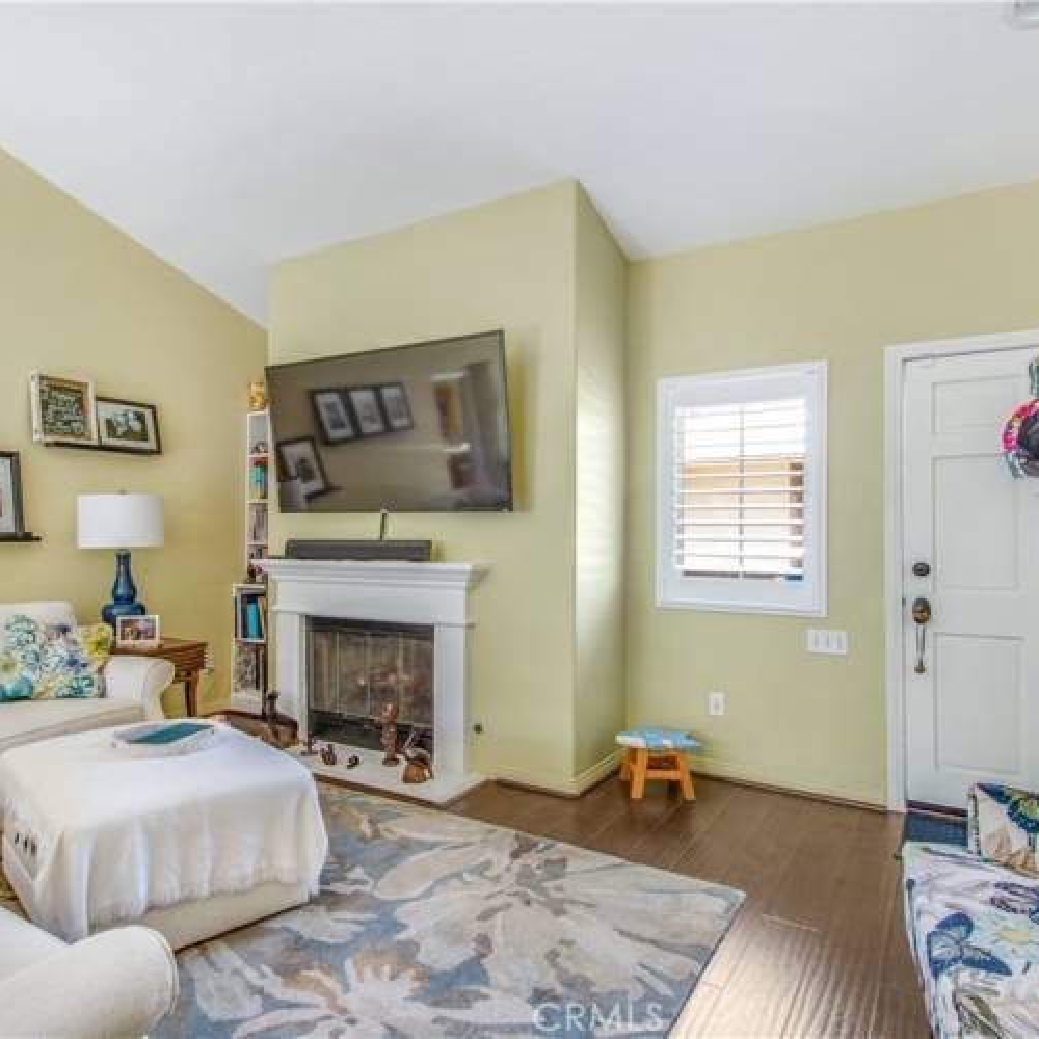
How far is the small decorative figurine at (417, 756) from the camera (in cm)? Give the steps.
Endpoints: (416, 728), (415, 784)
Real size: about 27.1 cm
Size in pixels = sqrt((416 - 415)^2 + (784 - 728)^2) = 56 px
Focal length: about 730 px
Distance = focal length * real size / size in pixels = 730 * 27.1 / 56 = 353.3 cm
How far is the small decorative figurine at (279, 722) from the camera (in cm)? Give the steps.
Endpoints: (271, 690), (288, 748)
Real size: about 34.4 cm
Size in pixels = sqrt((288 - 271)^2 + (748 - 690)^2) = 60 px
Distance = focal length * real size / size in pixels = 730 * 34.4 / 60 = 418.5 cm
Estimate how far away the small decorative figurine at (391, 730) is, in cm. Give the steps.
Endpoints: (389, 703), (390, 764)
Real size: about 31.1 cm
Size in pixels = sqrt((390 - 389)^2 + (764 - 703)^2) = 61 px
Distance = focal length * real size / size in pixels = 730 * 31.1 / 61 = 372.2 cm
